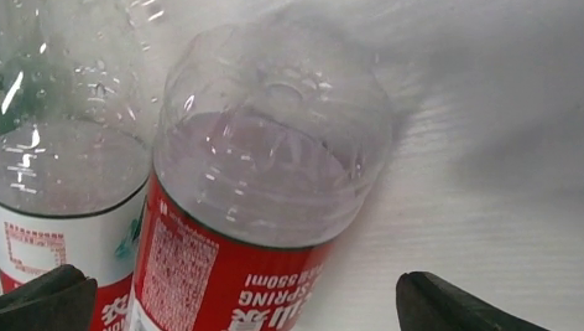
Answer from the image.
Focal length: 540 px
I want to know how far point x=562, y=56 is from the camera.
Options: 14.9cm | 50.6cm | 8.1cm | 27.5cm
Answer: 14.9cm
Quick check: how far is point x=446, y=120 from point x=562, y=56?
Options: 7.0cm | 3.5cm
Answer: 3.5cm
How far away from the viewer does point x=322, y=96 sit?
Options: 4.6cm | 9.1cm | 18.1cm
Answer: 18.1cm
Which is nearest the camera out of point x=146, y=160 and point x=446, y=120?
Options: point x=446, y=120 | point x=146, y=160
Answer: point x=446, y=120
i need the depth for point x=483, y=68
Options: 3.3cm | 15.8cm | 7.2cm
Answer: 15.8cm
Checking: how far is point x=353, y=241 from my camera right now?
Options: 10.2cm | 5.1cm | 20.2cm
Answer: 20.2cm
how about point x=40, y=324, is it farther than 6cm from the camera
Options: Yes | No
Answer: Yes
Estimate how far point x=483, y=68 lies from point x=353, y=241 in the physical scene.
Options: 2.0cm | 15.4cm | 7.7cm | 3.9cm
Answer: 7.7cm
